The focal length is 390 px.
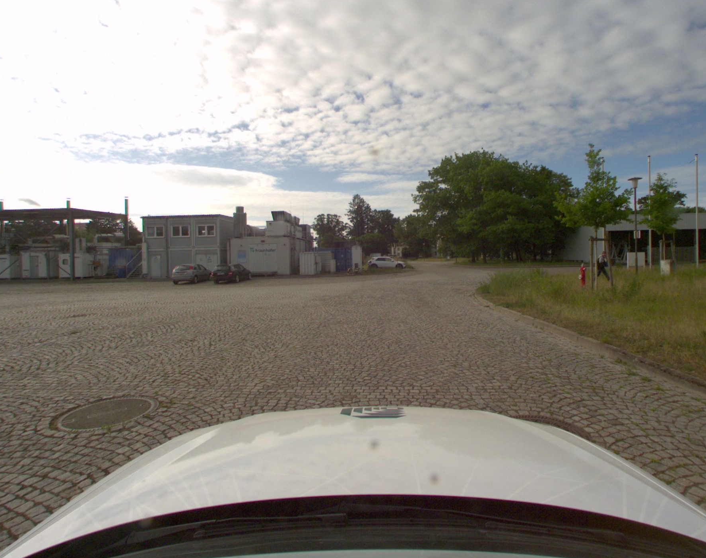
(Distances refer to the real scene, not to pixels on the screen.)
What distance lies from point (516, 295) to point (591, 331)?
5.60 m

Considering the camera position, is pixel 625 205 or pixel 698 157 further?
pixel 698 157

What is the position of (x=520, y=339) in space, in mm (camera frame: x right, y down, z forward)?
(3151, 1123, 7184)

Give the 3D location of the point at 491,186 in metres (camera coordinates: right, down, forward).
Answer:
(19.09, -12.54, 51.88)

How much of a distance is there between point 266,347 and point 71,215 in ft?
134

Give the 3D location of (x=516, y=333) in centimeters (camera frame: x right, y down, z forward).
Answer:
(338, 110, 789)

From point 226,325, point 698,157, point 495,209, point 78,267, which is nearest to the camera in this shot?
point 226,325

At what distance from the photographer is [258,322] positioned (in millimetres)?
9583

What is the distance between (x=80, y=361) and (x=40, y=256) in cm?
4412

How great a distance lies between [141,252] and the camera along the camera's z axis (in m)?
41.4

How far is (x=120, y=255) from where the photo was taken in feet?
130

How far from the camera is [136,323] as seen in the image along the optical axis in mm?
9881

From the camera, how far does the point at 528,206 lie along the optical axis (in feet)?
143

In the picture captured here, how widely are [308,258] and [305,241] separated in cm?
814

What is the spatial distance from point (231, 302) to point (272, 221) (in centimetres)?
2292

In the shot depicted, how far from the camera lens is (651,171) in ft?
84.7

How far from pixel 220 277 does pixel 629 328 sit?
26247 millimetres

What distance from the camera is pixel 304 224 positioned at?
45.0m

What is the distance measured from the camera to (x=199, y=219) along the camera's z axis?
1425 inches

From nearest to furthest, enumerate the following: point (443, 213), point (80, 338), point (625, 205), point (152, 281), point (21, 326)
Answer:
point (80, 338) < point (21, 326) < point (625, 205) < point (152, 281) < point (443, 213)

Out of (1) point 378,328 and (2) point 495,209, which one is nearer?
(1) point 378,328

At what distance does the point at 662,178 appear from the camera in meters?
21.7
